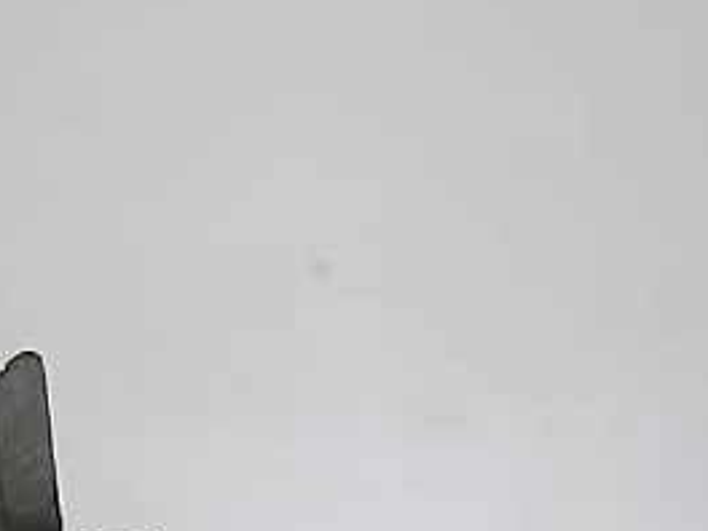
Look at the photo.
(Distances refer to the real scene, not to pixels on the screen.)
distance from point (548,336) to point (607,71) - 5.2 centimeters
point (548,336) distance from viewpoint - 30.3 centimeters
3D dist point (459,213) to point (695,266) - 4.1 centimeters
measured depth of point (695,266) - 30.7 centimeters
